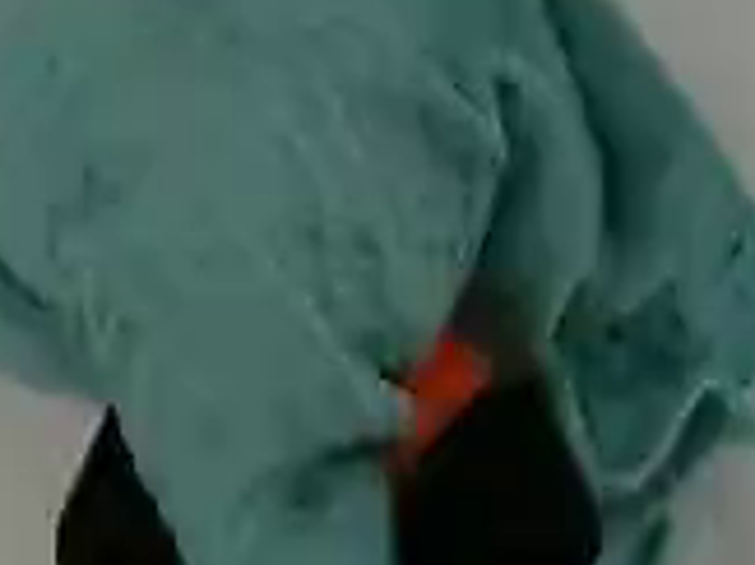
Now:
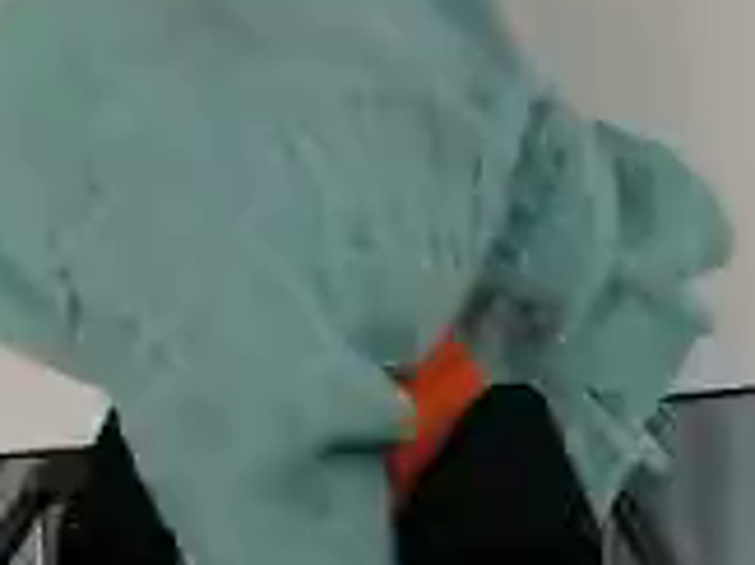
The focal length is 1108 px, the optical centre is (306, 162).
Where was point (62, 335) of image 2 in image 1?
moved
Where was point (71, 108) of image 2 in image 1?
moved
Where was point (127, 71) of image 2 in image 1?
moved
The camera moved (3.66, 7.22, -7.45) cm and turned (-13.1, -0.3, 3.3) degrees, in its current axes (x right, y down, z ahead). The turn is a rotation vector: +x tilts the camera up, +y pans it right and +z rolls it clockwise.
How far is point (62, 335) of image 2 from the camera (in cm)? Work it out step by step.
In image 1: it moved, so can't triangulate
Depth: about 11.7 cm
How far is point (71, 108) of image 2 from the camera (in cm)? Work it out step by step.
In image 1: it moved, so can't triangulate
Depth: about 12.1 cm
